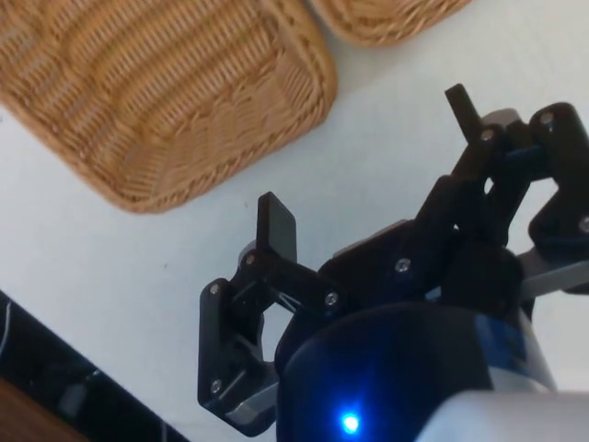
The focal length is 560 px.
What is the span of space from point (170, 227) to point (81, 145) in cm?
12.4

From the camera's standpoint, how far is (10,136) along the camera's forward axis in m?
0.457

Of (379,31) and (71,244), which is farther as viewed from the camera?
(71,244)

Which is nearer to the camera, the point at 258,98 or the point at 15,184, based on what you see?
the point at 258,98

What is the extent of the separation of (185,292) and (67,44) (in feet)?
0.825

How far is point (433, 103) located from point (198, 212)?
0.706 feet

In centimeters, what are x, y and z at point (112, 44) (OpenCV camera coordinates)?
(-12.7, -12.9, 39.1)

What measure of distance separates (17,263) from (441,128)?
0.417m

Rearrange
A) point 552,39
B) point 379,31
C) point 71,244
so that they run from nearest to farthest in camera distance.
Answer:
point 379,31 < point 552,39 < point 71,244

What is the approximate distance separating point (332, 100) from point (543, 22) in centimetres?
14.6

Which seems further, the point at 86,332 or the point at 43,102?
the point at 86,332

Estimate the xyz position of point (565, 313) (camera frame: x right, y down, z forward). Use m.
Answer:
(0.247, 0.076, 0.518)

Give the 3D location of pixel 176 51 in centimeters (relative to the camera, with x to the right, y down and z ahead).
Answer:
(-8.3, -12.4, 38.8)

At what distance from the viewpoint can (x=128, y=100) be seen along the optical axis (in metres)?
0.416

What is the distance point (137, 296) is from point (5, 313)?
1.034 m

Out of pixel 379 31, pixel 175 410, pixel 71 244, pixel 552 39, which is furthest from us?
pixel 175 410

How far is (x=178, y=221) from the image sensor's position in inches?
19.45

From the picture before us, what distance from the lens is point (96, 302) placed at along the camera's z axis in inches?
22.60

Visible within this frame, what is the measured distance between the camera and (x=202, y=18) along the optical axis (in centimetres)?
37.2

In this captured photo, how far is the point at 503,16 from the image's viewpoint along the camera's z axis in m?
0.359

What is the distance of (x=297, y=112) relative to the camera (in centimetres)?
34.9

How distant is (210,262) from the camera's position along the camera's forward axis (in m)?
0.522

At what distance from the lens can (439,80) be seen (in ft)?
1.277
